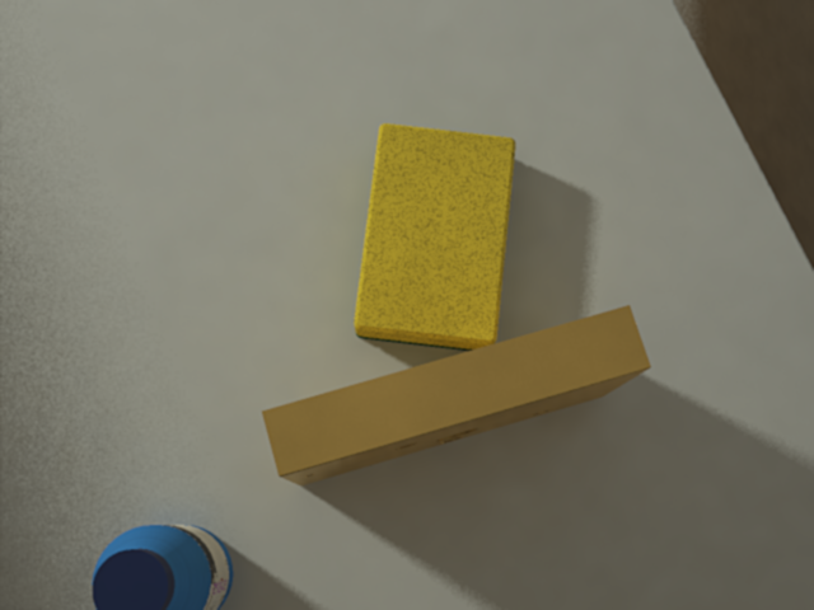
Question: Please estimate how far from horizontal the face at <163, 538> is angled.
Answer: 62°

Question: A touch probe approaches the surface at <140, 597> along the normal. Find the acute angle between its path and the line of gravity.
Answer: 0°

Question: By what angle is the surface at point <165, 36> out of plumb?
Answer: 90°

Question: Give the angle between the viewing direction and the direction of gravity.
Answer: 12°

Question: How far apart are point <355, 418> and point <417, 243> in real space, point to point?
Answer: 12.5 cm

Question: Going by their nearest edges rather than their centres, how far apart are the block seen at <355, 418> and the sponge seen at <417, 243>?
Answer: 1.1 cm

